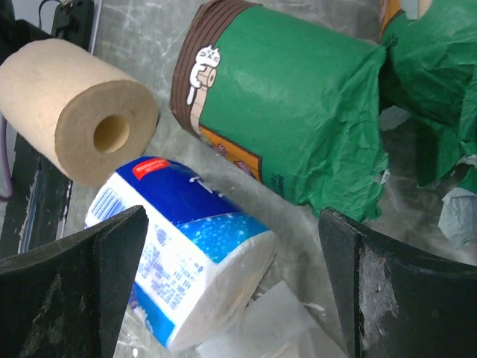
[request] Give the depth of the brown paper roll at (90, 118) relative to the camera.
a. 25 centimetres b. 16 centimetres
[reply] a
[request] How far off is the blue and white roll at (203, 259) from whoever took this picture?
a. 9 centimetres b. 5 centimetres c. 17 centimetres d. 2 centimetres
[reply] c
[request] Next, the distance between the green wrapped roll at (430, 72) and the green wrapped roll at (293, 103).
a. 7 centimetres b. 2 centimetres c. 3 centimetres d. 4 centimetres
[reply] a
